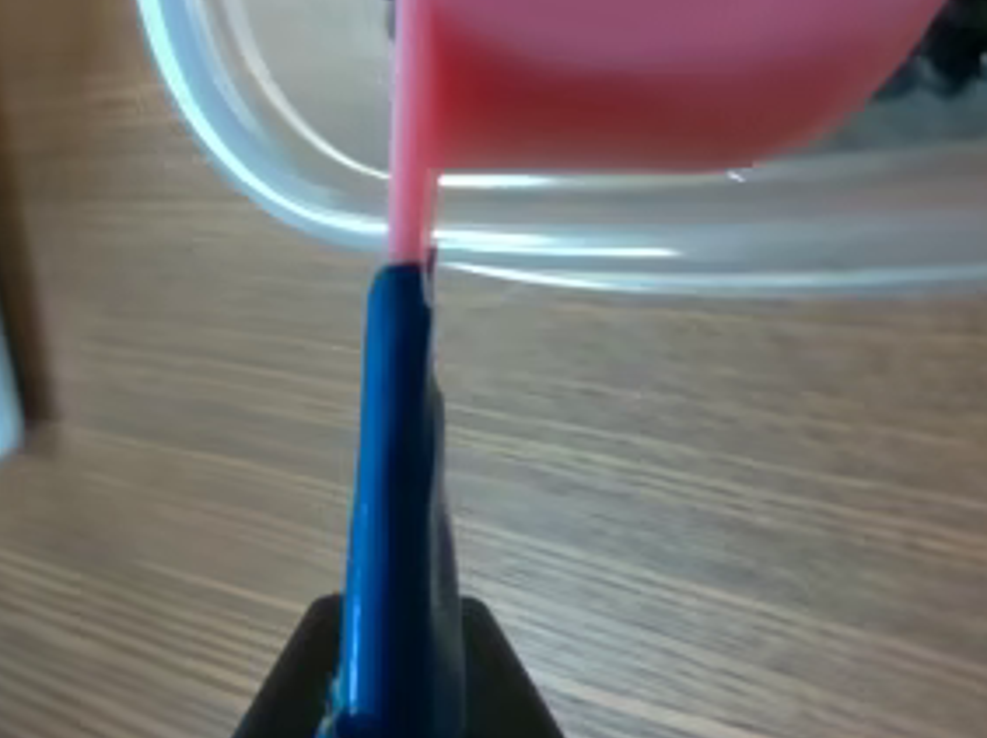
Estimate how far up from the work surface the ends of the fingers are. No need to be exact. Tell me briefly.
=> To bring its tips level with the work surface, the hand must descend 11 cm.
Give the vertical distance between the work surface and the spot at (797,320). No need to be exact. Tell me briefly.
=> Relative to the work surface, the height of the spot at (797,320) is 0 cm.
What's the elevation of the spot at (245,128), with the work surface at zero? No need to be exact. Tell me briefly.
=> Measured up from the work surface, the spot at (245,128) is at 7 cm.
